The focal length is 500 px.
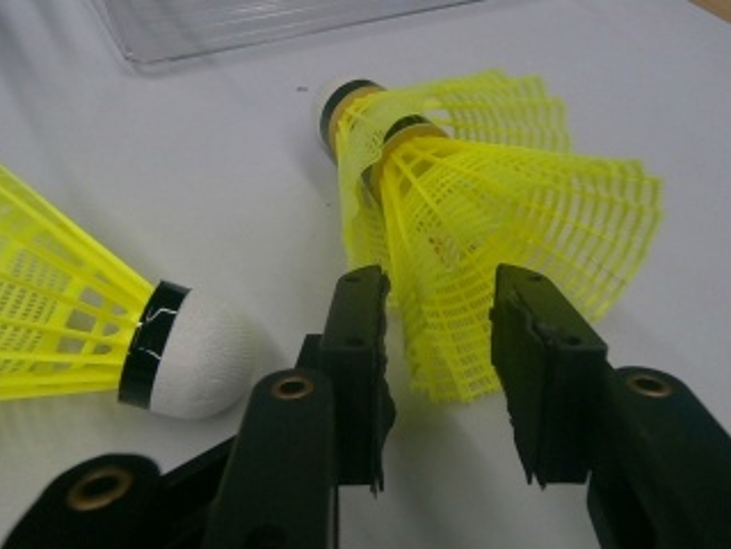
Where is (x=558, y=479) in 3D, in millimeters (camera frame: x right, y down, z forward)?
(29, 31, 73)

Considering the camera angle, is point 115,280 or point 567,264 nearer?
point 115,280

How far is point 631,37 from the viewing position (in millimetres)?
245

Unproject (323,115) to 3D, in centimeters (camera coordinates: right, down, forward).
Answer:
(-1.3, -5.1, 15.9)

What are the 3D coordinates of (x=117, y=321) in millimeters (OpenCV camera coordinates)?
(-47, 9, 98)

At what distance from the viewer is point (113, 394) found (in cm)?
11.8

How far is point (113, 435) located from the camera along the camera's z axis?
11.2 cm

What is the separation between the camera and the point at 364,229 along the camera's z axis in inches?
4.40

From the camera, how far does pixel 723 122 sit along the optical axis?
207 mm

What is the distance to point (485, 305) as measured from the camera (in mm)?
121

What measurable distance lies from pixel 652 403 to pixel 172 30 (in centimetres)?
21.6

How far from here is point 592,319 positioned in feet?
0.45

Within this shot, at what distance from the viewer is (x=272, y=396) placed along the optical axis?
6.5cm

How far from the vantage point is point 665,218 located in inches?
6.61

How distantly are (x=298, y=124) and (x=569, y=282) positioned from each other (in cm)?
11.0

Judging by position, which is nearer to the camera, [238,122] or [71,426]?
[71,426]

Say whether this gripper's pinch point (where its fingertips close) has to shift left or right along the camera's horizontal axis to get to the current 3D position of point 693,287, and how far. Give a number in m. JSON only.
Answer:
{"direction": "right", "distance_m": 0.088}

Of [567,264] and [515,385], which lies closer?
[515,385]

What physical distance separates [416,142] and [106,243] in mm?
94

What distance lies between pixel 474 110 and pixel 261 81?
11.5 cm

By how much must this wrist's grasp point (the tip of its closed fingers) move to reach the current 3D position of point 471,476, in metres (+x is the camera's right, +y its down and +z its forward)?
(0.008, 0.040, 0.001)

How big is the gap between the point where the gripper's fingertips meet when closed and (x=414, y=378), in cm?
2.2

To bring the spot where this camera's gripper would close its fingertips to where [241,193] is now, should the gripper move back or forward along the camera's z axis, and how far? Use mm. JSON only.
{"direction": "forward", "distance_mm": 47}

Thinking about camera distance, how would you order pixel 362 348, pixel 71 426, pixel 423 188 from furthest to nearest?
pixel 71 426 → pixel 423 188 → pixel 362 348

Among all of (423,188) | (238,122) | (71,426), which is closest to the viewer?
(423,188)

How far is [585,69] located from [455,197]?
0.17 m
